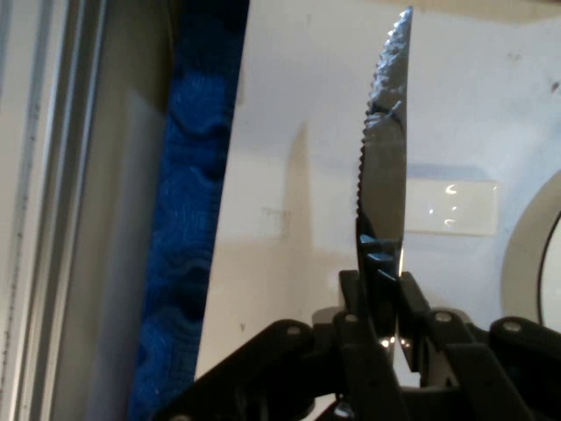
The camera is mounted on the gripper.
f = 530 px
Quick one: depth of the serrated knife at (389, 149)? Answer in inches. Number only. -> 6.5
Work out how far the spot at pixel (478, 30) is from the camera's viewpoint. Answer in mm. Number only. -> 318
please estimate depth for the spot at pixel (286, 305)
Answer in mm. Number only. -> 341
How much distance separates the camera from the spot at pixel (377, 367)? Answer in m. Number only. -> 0.108
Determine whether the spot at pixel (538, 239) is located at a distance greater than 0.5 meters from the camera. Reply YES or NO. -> NO
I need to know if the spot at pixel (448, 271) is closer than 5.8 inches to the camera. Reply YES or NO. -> NO
